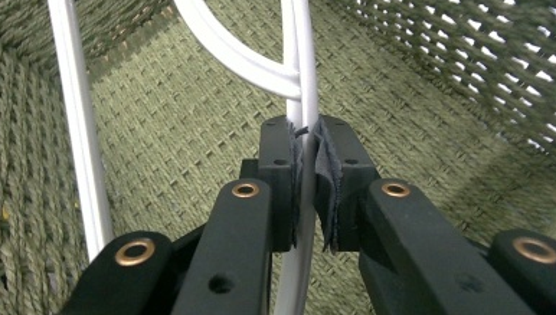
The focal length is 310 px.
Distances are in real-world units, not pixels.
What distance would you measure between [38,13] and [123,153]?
0.483 feet

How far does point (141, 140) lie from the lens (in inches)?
10.88

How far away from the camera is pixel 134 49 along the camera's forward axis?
32.4 centimetres

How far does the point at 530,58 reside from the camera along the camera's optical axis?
15.7cm

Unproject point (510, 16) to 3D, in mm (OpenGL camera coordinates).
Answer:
(115, 70, -151)

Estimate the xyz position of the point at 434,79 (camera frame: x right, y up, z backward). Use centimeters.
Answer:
(11.5, 5.7, -22.7)

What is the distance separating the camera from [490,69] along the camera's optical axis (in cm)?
18.3

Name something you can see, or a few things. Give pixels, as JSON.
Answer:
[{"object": "white plastic hanger", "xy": [303, 91]}]

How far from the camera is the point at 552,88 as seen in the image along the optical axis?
0.159 meters

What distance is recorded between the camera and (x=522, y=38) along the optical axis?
6.04 inches

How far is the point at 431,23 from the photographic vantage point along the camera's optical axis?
0.196 m

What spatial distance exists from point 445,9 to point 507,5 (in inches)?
1.42

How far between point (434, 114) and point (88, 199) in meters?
0.211

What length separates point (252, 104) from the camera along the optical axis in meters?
0.261

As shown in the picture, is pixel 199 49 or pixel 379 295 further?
pixel 199 49

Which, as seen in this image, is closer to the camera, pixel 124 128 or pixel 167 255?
pixel 167 255

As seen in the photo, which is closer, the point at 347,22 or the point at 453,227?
the point at 453,227

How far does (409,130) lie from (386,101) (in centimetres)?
2.8
